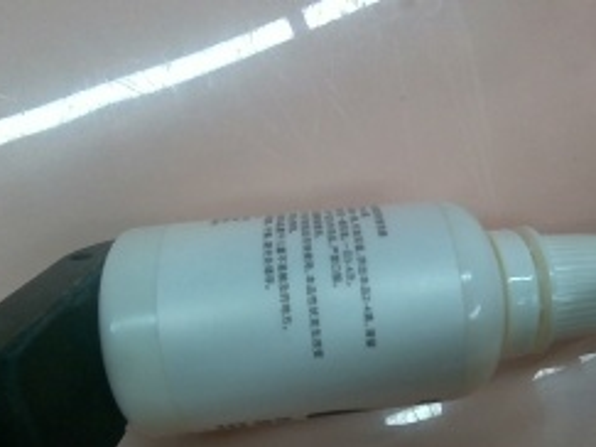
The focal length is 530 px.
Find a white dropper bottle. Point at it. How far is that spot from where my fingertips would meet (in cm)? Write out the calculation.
Where the fingertips would meet: pixel (394, 272), depth ~ 10.8 cm
White dropper bottle: pixel (356, 308), depth ~ 7.2 cm
Ahead = object depth - fingertip depth = 7.2 - 10.8 = -3.6 cm
Right of the fingertips ~ -0.7 cm
Down from the fingertips ~ 0.6 cm
Straight-line distance = sqrt(ahead**2 + right**2 + down**2) = sqrt((-3.6)**2 + (-0.7)**2 + 0.6**2) = 3.7 cm
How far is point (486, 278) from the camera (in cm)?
7.0
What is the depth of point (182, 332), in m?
0.066
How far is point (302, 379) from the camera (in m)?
0.073
